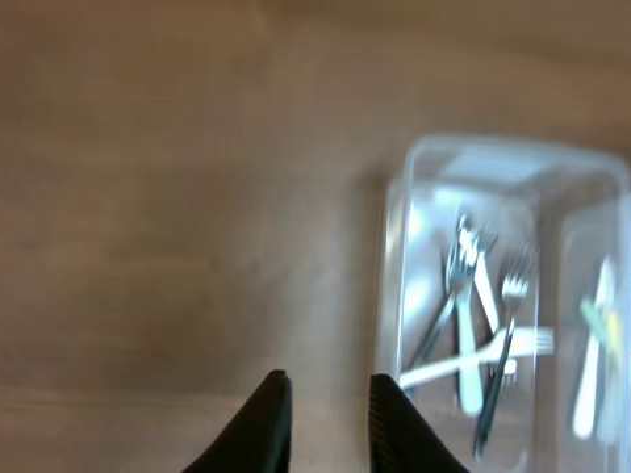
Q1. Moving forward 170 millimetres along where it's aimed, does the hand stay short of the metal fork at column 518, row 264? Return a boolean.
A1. True

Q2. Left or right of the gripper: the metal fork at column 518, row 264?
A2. Right.

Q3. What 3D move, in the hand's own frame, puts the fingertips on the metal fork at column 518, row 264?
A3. Right: 188 millimetres; down: 140 millimetres; forward: 302 millimetres.

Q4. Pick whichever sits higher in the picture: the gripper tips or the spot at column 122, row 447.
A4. The gripper tips.

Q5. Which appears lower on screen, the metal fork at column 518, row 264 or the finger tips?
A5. The finger tips.

